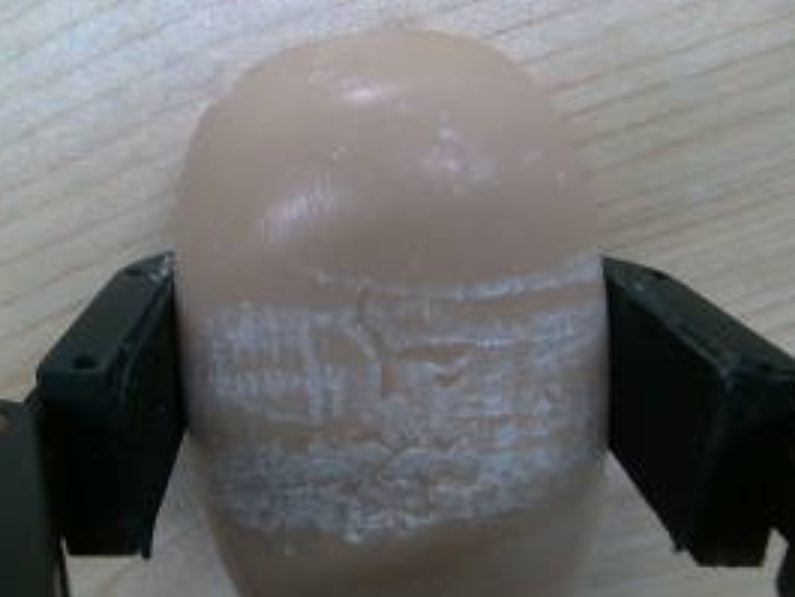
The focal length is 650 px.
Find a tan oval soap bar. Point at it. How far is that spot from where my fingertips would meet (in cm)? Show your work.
Where the fingertips would meet: pixel (379, 303), depth ≈ 11.2 cm
Tan oval soap bar: pixel (388, 283), depth ≈ 6.9 cm
Ahead = object depth − fingertip depth = 6.9 − 11.2 = -4.3 cm
Right of the fingertips ≈ -0.3 cm
Down from the fingertips ≈ -0.3 cm
Straight-line distance = √(ahead² + right² + down²) = √((-4.3)² + (-0.3)² + (-0.3)²) = 4.3 cm
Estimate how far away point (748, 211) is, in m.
0.10
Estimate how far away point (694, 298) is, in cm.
7.7
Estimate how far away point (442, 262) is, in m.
0.07
